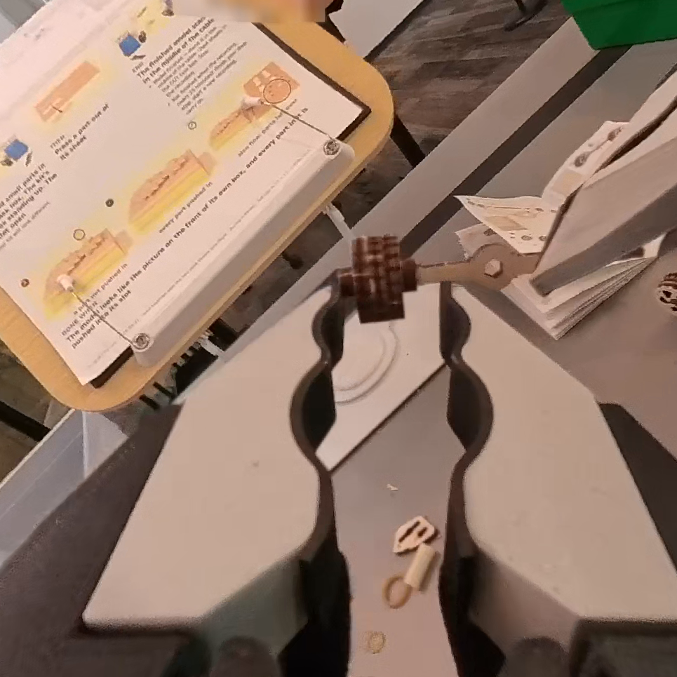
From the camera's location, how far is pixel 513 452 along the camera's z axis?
8.1cm

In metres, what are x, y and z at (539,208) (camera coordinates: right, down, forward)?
(0.178, -0.112, 0.476)

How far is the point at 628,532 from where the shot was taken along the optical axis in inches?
2.69

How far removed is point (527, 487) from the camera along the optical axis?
0.248ft

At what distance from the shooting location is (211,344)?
17.72 inches

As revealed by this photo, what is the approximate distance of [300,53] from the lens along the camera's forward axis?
0.45 meters

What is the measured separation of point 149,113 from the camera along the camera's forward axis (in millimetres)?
466

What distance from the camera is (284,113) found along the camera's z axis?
0.42m

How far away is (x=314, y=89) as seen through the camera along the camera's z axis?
0.44m

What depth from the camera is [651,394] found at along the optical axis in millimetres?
310
